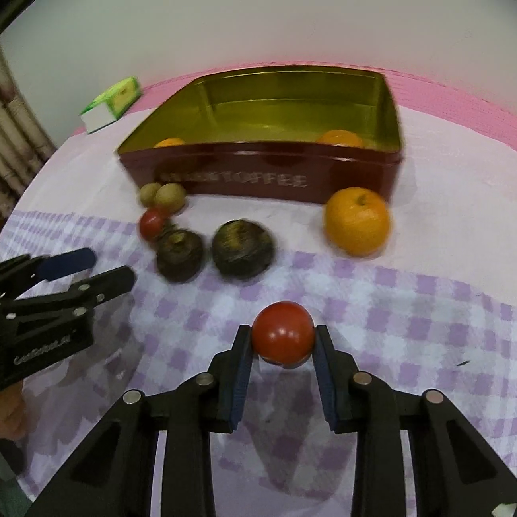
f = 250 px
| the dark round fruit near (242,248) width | 3.6 centimetres. |
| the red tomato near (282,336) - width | 2.9 centimetres. |
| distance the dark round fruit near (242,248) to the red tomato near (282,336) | 5.3 centimetres. |
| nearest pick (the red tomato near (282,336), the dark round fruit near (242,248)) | The red tomato. |
